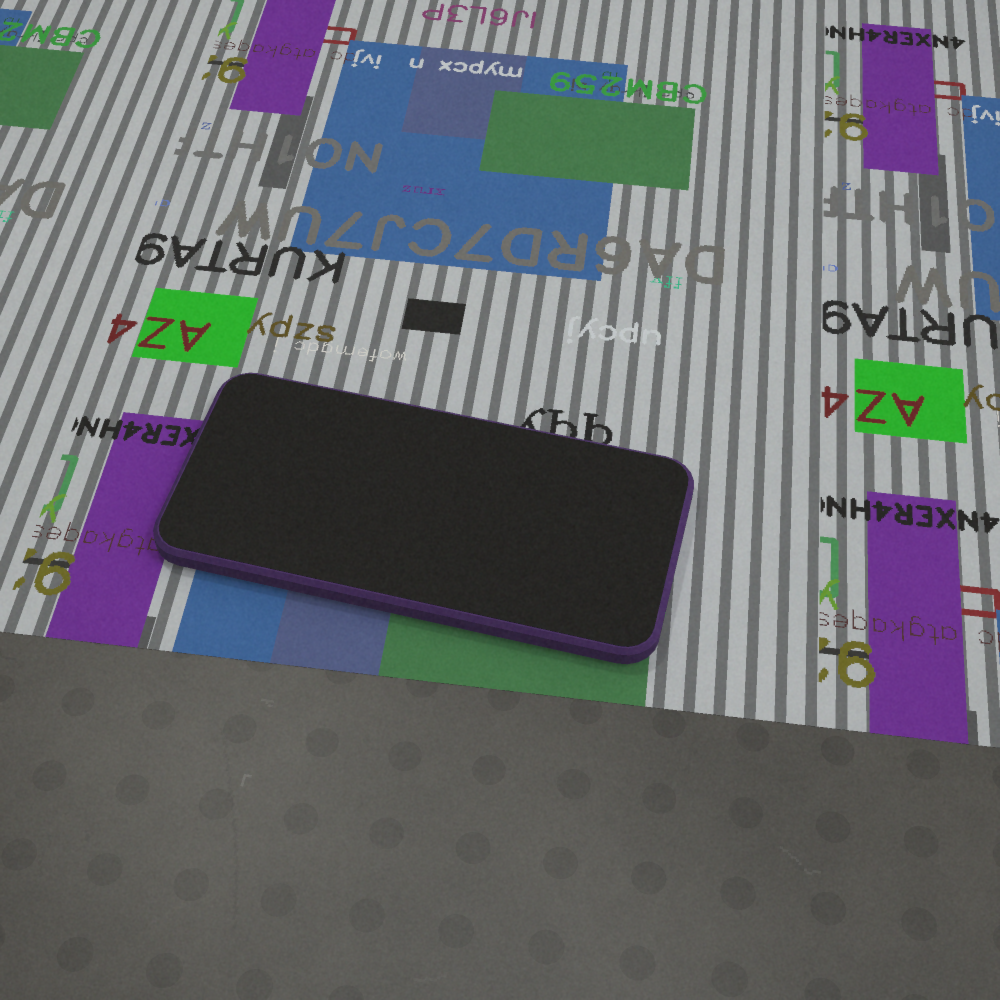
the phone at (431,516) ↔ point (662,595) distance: 0.076 meters
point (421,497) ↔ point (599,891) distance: 0.138 meters
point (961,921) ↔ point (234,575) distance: 0.232 meters
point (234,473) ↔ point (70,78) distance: 0.222 meters
